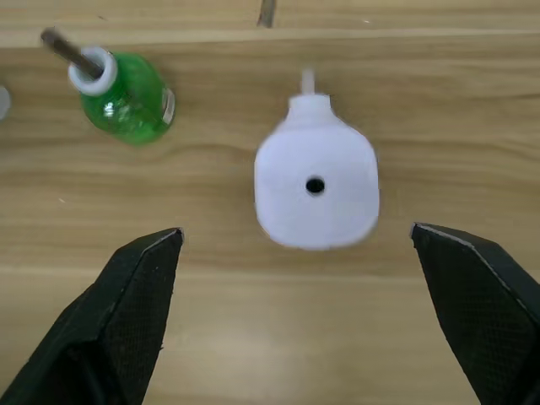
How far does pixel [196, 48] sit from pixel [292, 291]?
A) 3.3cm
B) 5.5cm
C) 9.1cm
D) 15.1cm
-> D)
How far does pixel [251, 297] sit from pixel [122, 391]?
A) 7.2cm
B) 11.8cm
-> B)
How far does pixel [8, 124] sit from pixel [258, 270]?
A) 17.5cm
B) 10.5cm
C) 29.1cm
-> A)
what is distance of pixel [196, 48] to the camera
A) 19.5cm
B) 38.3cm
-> A)
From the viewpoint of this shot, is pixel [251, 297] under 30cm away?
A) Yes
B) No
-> A)
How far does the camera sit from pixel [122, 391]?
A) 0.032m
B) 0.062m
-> B)
